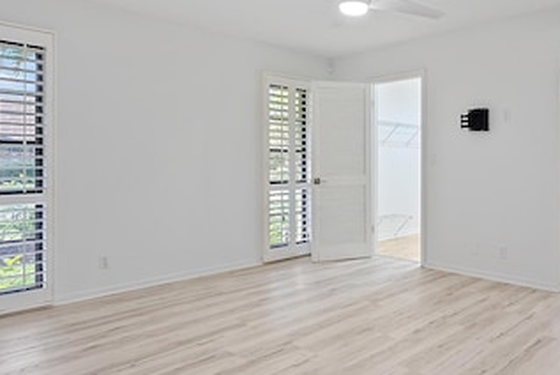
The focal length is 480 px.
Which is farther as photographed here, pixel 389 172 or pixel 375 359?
pixel 389 172

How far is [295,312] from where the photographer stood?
380 cm

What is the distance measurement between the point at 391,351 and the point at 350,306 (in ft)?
3.04

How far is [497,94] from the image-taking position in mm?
4258

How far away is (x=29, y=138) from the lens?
4.18 meters

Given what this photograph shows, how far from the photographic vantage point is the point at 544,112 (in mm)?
3874

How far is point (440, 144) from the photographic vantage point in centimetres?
483

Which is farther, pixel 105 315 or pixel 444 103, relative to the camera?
pixel 444 103

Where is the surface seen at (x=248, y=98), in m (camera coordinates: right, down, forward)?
(-0.30, -0.97, 5.35)

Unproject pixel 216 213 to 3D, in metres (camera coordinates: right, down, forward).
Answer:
(-0.60, 0.25, 5.23)

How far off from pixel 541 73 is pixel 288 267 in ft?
10.6

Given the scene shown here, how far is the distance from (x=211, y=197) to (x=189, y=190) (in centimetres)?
24

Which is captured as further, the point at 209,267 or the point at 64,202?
the point at 209,267

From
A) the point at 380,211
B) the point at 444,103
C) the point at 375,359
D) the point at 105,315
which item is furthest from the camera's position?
the point at 380,211

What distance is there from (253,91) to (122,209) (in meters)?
1.79

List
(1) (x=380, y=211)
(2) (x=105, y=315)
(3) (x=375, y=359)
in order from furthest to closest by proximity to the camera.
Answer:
(1) (x=380, y=211)
(2) (x=105, y=315)
(3) (x=375, y=359)

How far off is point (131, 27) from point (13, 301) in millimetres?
2427

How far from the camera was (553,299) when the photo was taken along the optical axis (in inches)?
144

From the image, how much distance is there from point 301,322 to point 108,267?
195cm

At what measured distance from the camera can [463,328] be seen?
3.20 m

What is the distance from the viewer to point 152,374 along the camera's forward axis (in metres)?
2.90

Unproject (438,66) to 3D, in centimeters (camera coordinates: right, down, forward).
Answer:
(168, -128, 477)

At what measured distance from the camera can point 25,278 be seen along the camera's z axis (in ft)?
13.8
